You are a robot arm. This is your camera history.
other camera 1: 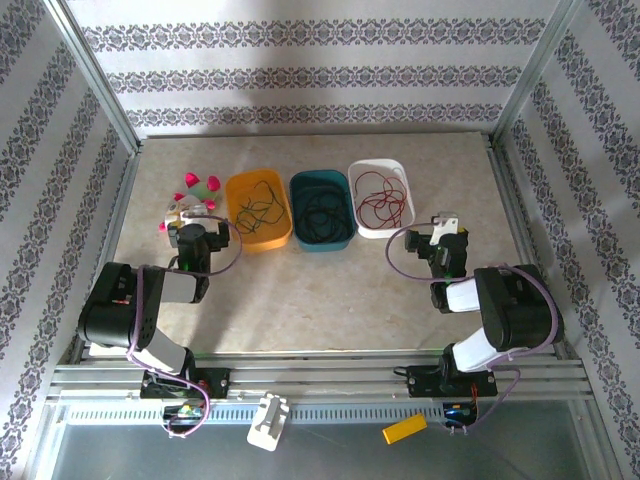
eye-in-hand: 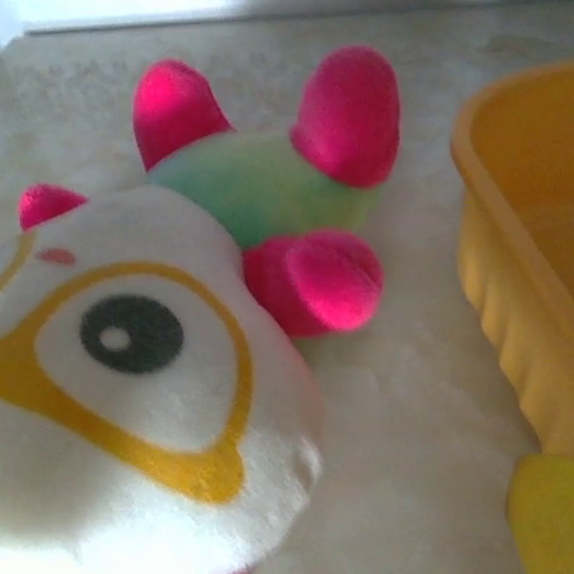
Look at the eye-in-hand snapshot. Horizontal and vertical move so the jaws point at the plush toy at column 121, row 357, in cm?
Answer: Slide 2.2 centimetres to the left and 0.7 centimetres up.
